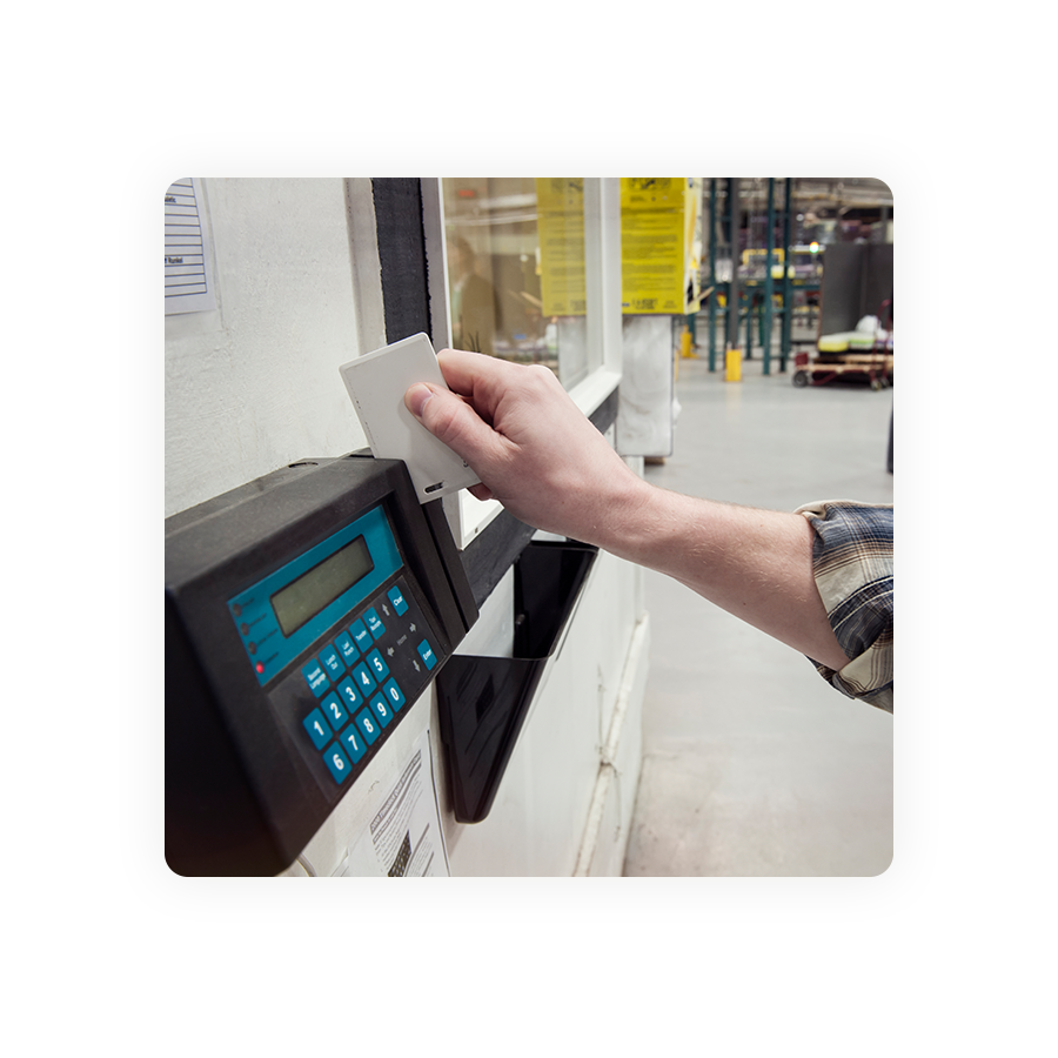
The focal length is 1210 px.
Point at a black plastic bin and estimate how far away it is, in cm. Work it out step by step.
Pixel: (507, 680)
Endpoints: (455, 816), (566, 543)
Span in the image = √((566 − 455)² + (816 − 543)²) = 295 px
Physical span ≈ 21.7 cm
Distance from the camera = focal length × physical span / span in the image = 1210 × 21.7 / 295 = 89.0 cm
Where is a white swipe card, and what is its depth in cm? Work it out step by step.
Pixel: (397, 421)
Endpoints: (375, 350), (441, 495)
Span in the image = √((441 − 375)² + (495 − 350)²) = 159 px
Physical span ≈ 8.5 cm
Distance from the camera = focal length × physical span / span in the image = 1210 × 8.5 / 159 = 64.7 cm
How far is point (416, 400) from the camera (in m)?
0.644
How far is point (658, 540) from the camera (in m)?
0.764
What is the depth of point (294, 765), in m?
0.528
